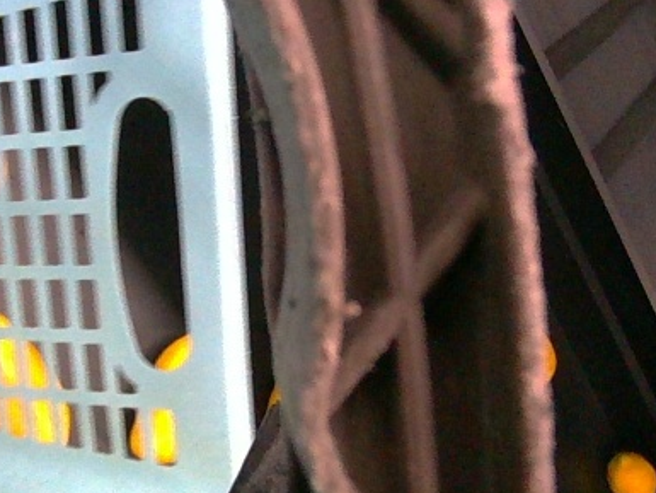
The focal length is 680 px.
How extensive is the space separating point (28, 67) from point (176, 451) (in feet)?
0.55

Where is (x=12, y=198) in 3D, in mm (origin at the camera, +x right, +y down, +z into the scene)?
(-136, -21, 281)

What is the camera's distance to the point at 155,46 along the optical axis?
0.24m

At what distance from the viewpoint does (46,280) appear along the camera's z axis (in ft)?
0.92

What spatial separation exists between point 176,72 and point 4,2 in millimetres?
82

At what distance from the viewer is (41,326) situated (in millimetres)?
281

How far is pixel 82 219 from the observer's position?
11.58 inches

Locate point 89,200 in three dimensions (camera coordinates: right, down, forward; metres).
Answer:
(-0.097, -0.019, 0.268)

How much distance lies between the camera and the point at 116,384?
27.7cm

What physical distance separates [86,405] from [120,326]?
40mm

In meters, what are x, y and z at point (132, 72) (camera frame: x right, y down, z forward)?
(-0.073, -0.064, 0.248)

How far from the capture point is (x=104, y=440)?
28.6 cm

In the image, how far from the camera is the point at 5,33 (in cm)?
26.4

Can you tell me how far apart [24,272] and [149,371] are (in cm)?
7.1

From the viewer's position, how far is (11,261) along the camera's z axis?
280 mm

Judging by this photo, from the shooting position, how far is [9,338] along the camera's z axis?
0.934ft
